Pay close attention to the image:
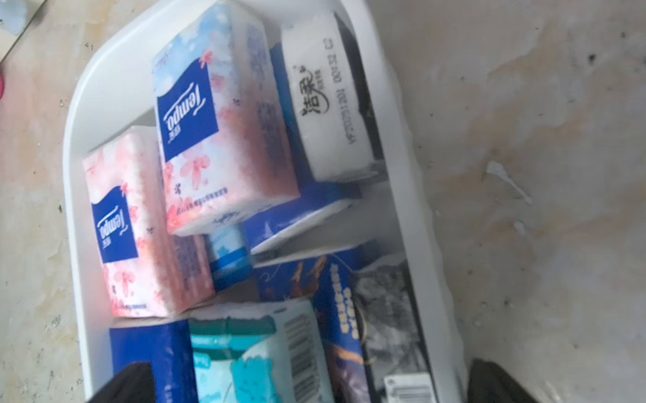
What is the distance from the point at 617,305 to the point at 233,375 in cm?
13.2

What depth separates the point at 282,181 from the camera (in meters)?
0.13

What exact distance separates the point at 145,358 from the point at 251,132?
0.10 metres

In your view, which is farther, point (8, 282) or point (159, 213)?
point (8, 282)

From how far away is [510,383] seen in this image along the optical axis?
0.09 m

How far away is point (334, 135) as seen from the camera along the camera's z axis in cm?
11.0

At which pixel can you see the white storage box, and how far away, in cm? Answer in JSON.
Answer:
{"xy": [77, 116], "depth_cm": 17.1}

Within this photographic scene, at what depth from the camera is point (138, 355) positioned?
0.516 feet

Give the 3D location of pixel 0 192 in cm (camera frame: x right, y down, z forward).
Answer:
(-30.9, -0.9, 33.7)

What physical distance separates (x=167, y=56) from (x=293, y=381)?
124 millimetres

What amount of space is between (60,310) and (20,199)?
108 millimetres

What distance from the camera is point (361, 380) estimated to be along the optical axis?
0.13 m

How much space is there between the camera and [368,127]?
4.23 inches

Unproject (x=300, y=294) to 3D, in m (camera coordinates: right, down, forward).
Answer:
(-0.009, 0.033, 0.146)

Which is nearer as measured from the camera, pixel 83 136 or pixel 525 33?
pixel 525 33

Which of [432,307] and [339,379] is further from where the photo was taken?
[339,379]

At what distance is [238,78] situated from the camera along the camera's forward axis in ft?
0.43

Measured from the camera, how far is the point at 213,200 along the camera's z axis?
0.433 feet
